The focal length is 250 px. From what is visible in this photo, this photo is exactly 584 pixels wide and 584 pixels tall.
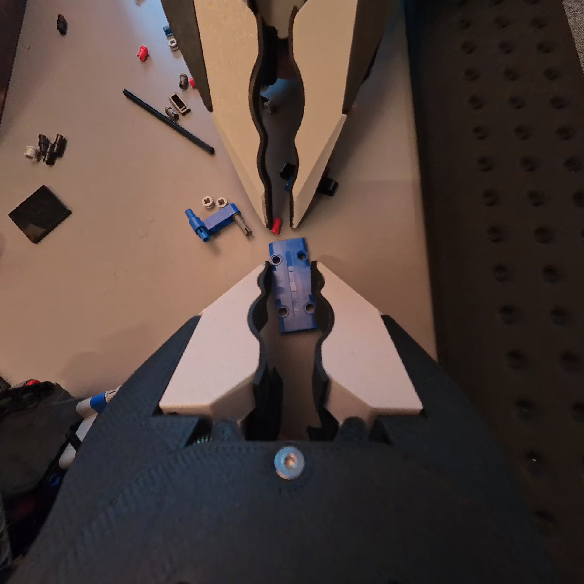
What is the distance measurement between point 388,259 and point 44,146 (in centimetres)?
26.1

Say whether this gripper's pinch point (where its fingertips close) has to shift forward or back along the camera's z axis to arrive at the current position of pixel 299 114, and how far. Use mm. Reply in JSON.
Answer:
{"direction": "forward", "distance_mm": 27}

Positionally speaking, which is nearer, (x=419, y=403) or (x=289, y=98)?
(x=419, y=403)

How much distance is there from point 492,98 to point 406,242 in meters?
0.099

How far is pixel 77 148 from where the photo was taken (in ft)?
0.605

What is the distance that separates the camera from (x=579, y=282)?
4.78 inches

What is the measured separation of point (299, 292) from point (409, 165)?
0.115 meters

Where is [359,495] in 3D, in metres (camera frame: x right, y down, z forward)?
(0.012, 0.037, 0.045)

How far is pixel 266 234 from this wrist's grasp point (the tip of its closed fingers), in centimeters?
2.9

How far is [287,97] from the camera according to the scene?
0.183 meters

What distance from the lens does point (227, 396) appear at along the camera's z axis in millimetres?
65

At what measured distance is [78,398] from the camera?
13.4cm

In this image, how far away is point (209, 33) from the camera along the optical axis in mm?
102

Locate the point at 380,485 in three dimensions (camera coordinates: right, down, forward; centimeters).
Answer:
(1.6, 3.6, 4.6)

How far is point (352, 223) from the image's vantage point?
15.8cm

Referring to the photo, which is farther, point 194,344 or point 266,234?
point 266,234

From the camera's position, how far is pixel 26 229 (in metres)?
0.169

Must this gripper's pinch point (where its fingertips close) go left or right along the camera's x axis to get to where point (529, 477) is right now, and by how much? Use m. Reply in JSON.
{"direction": "right", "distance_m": 0.102}

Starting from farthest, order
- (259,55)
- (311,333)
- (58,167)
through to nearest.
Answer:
(58,167) → (311,333) → (259,55)

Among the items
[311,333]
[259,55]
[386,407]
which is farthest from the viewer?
[311,333]

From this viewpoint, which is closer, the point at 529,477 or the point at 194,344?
the point at 194,344

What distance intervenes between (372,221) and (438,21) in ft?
0.477

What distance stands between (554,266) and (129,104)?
0.299m

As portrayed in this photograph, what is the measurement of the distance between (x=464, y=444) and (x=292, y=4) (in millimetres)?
180

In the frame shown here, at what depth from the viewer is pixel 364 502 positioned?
44 millimetres

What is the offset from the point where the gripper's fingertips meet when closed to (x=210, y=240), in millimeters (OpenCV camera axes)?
(-54, -18, 10)

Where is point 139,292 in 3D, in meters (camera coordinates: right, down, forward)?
(-0.098, 0.000, 0.157)
